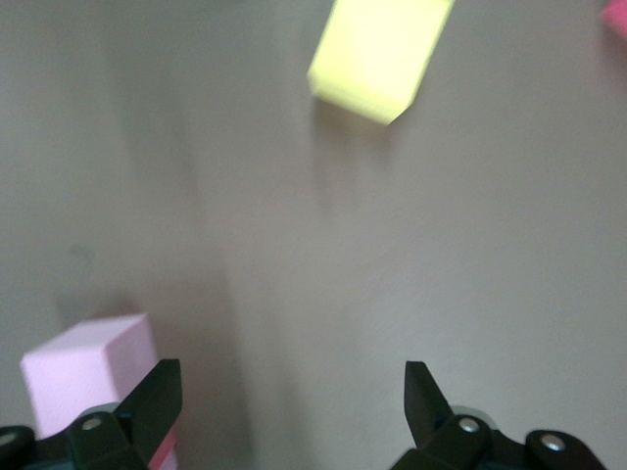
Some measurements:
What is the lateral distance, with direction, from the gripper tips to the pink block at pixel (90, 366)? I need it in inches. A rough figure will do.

Left: 6 in

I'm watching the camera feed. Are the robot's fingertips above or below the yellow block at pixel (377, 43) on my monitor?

Below

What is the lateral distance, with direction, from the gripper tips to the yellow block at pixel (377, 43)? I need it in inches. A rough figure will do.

Right: 2 in

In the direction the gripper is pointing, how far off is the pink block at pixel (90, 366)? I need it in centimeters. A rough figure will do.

About 8 cm

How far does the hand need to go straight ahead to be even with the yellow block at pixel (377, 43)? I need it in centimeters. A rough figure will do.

About 6 cm

